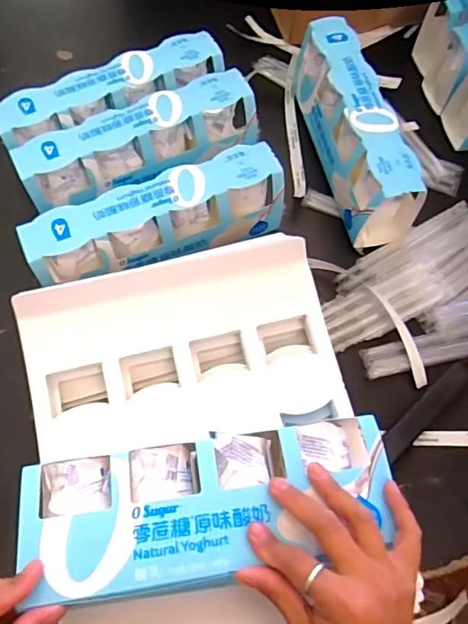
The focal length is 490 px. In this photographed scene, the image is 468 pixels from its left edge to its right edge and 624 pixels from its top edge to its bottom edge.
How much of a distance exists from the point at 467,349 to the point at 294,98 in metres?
0.396

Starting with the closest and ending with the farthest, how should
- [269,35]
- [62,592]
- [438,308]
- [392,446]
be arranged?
[62,592], [392,446], [438,308], [269,35]

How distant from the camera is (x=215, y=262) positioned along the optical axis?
1.474 ft

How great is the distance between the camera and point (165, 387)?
1.460 feet

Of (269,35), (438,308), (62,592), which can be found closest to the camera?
(62,592)

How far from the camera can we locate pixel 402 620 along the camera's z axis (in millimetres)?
312

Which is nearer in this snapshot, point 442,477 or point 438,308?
point 442,477

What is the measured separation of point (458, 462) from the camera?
492 millimetres

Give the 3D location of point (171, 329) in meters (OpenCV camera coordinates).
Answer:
(-0.057, 0.016, 0.450)

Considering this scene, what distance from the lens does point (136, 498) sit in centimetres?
35.6

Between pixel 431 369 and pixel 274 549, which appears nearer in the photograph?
pixel 274 549

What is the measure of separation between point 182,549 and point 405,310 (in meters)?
0.343

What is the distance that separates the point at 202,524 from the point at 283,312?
20.0 cm

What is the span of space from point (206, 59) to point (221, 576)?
0.538 metres

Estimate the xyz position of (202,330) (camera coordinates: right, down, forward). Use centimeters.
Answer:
(-2.9, 1.7, 45.4)

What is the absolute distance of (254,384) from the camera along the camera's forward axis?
17.52 inches

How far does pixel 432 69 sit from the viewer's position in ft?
2.218

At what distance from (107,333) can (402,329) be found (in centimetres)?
30.4

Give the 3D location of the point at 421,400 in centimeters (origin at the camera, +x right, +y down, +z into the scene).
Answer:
(19.5, 9.1, 50.9)

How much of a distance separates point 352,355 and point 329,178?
0.739 feet

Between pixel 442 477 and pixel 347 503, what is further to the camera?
pixel 442 477

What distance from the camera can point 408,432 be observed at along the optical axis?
0.488 meters

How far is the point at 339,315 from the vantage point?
1.780 feet
